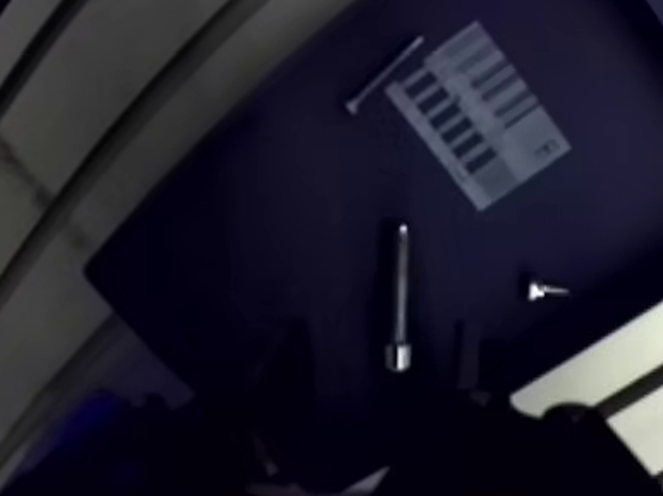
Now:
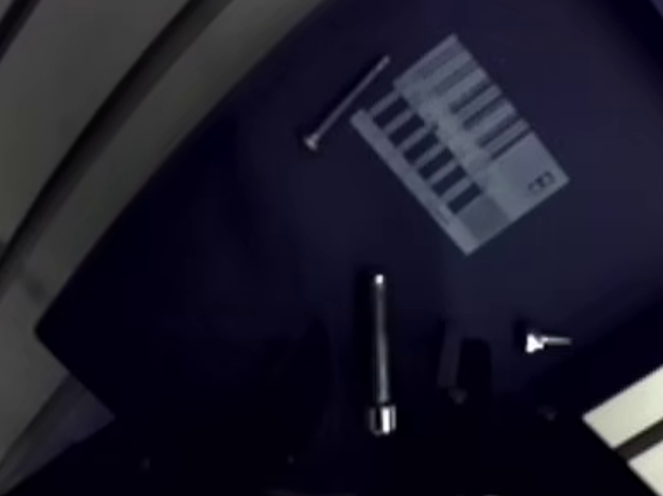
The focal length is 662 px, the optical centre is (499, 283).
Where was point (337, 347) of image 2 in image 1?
[361, 293]
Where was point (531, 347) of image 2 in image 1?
[533, 295]
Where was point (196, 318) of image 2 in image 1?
[234, 265]
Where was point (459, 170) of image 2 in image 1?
[477, 137]
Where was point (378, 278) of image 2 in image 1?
[402, 228]
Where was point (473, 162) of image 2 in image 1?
[489, 129]
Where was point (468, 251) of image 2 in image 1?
[481, 207]
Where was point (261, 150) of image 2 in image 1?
[306, 113]
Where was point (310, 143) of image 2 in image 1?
[350, 107]
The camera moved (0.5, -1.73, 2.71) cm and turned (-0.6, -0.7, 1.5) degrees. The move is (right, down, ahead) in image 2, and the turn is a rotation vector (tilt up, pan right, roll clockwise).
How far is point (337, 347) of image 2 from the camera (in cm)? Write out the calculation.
In image 1: (361, 293)
Lens distortion: small
Corrected for the turn = (361, 293) rotated by (0.6, 0.7, -1.5) degrees = (370, 290)
Disparity in y = 290 − 347 = -57 px
Pixels from centre = 290 − 283 = 7 px
Depth = (focal length × move down − pixels from centre × move ahead) / disparity = (662 × (-1.73) − 7 × 2.71) / (-57) = (-1145.26 − 18.97) / (-57) = -1164.23 / (-57) = 20.4 cm
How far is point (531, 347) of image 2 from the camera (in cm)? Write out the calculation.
In image 1: (533, 295)
Lens distortion: small
Corrected for the turn = (533, 295) rotated by (0.6, 0.7, -1.5) degrees = (541, 287)
Disparity in y = 287 − 347 = -60 px
Pixels from centre = 287 − 283 = 4 px
Depth = (focal length × move down − pixels from centre × move ahead) / disparity = (662 × (-1.73) − 4 × 2.71) / (-60) = (-1145.26 − 10.84) / (-60) = -1156.1 / (-60) = 19.3 cm
